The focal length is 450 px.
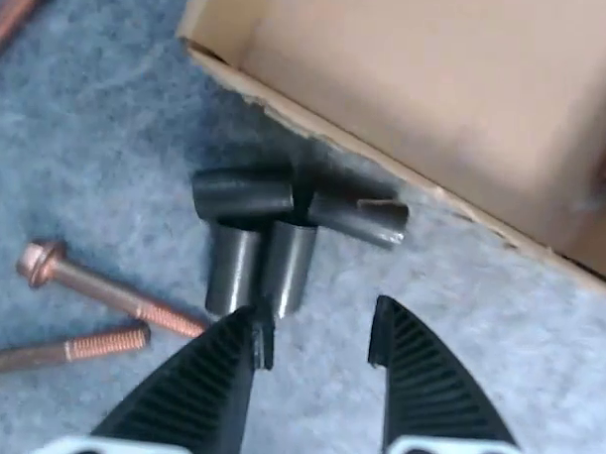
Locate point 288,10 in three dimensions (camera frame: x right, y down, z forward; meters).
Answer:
(-0.005, -0.075, 0.156)

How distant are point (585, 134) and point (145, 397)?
0.547 ft

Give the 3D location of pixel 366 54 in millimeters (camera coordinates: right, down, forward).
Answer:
(22, -61, 158)

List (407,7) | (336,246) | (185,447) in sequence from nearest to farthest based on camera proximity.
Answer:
1. (185,447)
2. (407,7)
3. (336,246)

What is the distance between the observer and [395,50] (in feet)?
0.517

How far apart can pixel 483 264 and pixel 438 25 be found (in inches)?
3.56

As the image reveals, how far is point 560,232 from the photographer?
17.1cm

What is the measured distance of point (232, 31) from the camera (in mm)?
133

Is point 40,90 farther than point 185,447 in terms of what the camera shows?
Yes

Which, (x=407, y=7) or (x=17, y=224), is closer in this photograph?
(x=407, y=7)

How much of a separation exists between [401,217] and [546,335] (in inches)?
3.28

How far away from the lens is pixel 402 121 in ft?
0.536

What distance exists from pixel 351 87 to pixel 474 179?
58 millimetres

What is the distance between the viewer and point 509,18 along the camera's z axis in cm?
15.4

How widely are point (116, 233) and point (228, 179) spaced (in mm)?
53

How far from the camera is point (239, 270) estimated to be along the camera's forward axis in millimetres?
164

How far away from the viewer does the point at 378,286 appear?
179mm

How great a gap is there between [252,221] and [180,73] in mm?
59

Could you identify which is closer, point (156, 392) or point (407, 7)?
point (156, 392)

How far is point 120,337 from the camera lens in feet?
0.587

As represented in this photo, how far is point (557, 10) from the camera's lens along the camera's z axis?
153 mm

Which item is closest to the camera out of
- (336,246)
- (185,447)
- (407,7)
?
(185,447)

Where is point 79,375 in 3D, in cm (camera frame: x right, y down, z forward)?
(-9.3, 6.2, 18.9)
